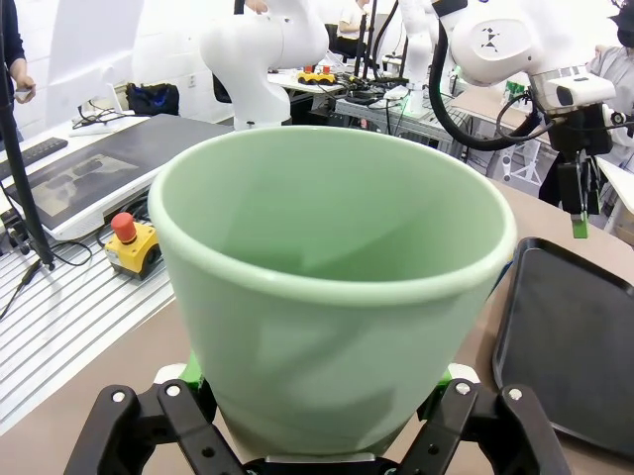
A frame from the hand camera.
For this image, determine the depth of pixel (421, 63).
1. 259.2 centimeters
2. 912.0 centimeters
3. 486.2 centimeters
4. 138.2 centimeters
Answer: 4.
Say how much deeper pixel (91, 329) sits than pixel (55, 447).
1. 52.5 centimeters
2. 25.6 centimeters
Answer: 2.
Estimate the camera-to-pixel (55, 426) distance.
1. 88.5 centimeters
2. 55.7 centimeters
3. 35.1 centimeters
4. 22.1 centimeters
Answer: 4.
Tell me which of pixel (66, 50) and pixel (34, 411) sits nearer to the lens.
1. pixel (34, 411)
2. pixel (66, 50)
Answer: 1.
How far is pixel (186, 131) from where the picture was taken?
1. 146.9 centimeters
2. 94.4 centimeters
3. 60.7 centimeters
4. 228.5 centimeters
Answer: 2.
